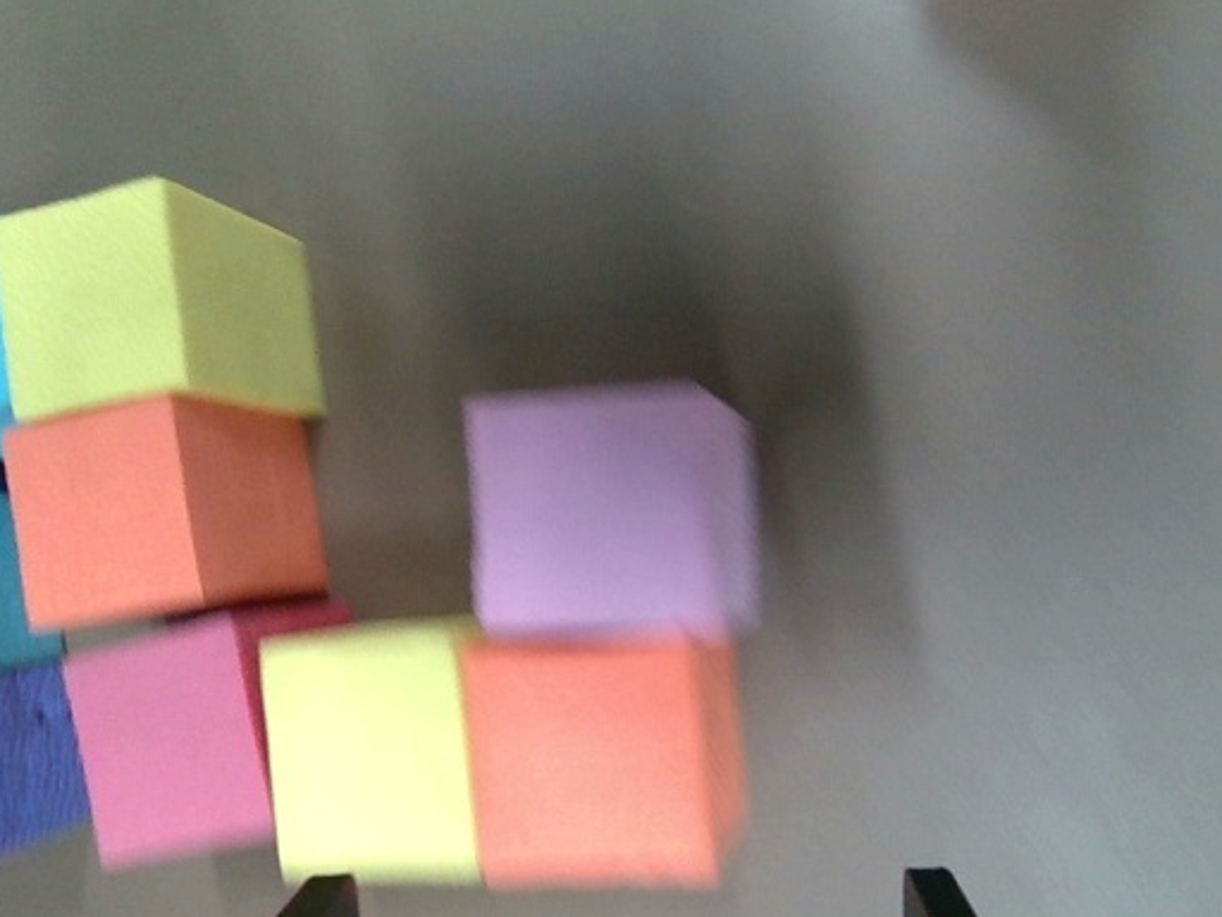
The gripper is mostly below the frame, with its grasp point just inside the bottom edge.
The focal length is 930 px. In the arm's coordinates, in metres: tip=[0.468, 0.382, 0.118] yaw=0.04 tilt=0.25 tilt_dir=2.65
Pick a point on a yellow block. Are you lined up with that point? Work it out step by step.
Yellow block: pixel (373, 753)
Spot straight below the gripper: (703, 794)
Error right in the picture ≈ -0.088 m
Error up in the picture ≈ 0.008 m
Picture right, in the arm's axes = (cos(yaw), sin(yaw)) = (cos(0.04), sin(0.04)) = (0.999, 0.040)
Picture up, in the arm's axes = (-sin(yaw), cos(yaw)) = (-0.040, 0.999)
Move = error right × picture right + error up × picture up = -0.088 × (0.999, 0.040) + 0.008 × (-0.040, 0.999) = (-0.088, 0.004) m
New position = tip + move = (0.468, 0.382) + (-0.088, 0.004) = (0.380, 0.386) m
Distance to move = √((-0.088)² + 0.004²) = 0.088 m
Lined up (within 0.02 m)? 0.088 ≥ 0.02, so no
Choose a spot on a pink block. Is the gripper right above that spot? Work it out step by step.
Pink block: pixel (173, 739)
Spot straight below the gripper: (703, 794)
Error right in the picture ≈ -0.150 m
Error up in the picture ≈ 0.010 m
Picture right, in the arm's axes = (cos(yaw), sin(yaw)) = (cos(0.04), sin(0.04)) = (0.999, 0.040)
Picture up, in the arm's axes = (-sin(yaw), cos(yaw)) = (-0.040, 0.999)
Move = error right × picture right + error up × picture up = -0.150 × (0.999, 0.040) + 0.010 × (-0.040, 0.999) = (-0.150, 0.004) m
New position = tip + move = (0.468, 0.382) + (-0.150, 0.004) = (0.318, 0.386) m
Distance to move = √((-0.150)² + 0.004²) = 0.150 m
Lined up (within 0.02 m)? 0.150 ≥ 0.02, so no
